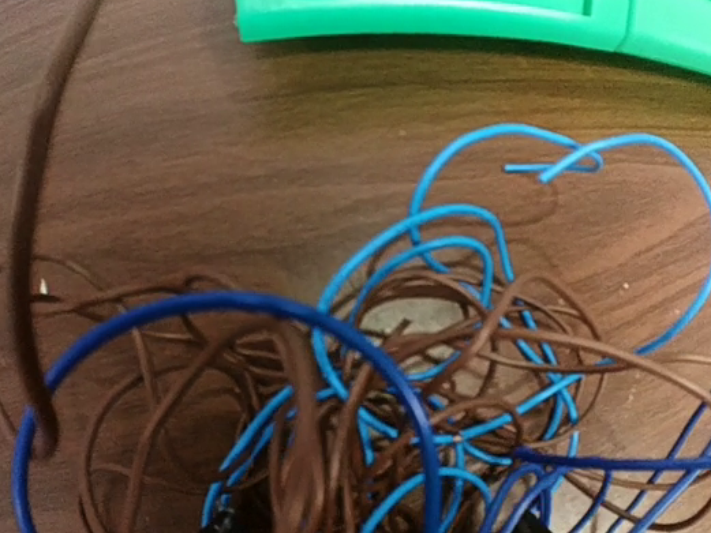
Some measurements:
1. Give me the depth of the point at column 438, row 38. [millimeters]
152 mm
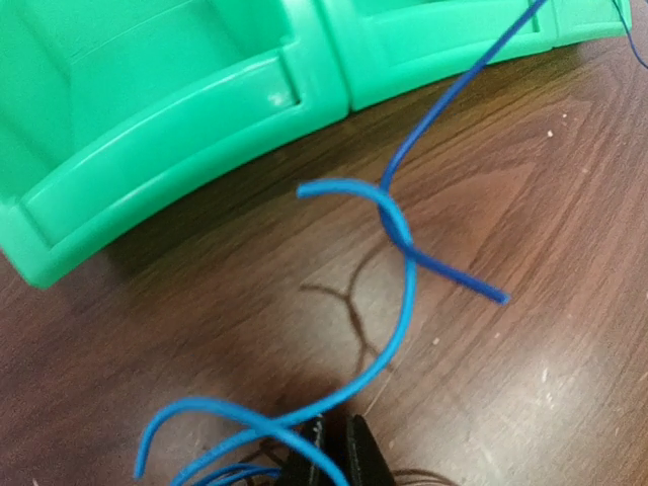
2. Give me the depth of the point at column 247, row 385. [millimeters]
100 mm
